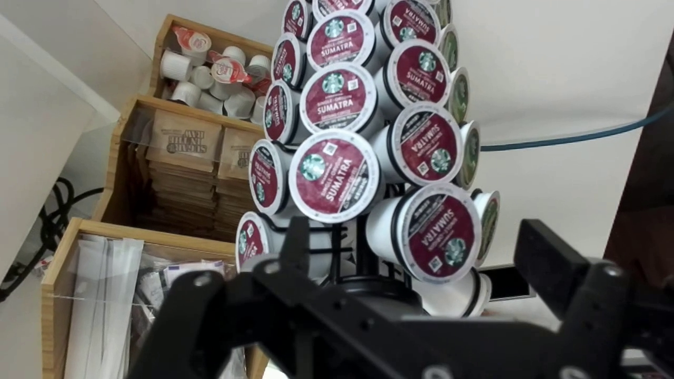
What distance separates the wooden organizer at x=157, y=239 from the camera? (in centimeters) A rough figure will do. 31
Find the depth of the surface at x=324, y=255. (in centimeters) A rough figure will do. 23
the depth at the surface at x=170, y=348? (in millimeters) 83
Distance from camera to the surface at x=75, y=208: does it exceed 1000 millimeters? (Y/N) N.
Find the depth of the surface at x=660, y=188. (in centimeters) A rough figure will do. 205
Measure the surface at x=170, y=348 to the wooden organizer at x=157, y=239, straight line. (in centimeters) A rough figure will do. 25
